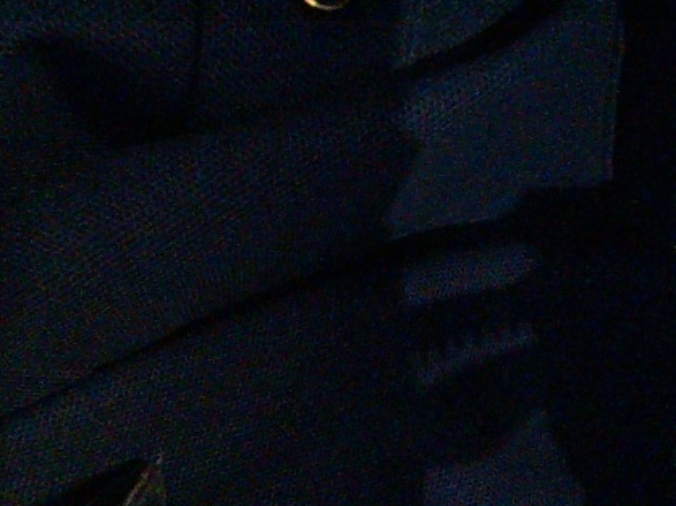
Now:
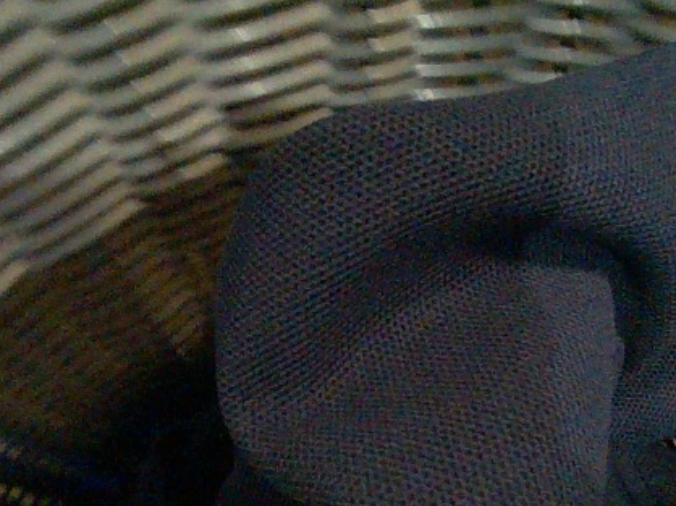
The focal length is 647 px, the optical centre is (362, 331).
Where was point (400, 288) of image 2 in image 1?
moved
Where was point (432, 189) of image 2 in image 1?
moved
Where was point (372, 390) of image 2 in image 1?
moved
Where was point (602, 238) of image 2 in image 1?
moved
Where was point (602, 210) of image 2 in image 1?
moved
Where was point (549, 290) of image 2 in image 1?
moved
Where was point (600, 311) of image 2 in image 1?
moved
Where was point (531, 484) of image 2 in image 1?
on the gripper
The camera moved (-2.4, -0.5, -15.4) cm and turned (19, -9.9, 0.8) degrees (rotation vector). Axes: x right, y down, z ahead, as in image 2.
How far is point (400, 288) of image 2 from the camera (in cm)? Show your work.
Same point in image 1: it moved, so can't triangulate
Depth ≈ 8.4 cm
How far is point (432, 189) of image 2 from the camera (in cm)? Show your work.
Same point in image 1: it moved, so can't triangulate
Depth ≈ 7.5 cm
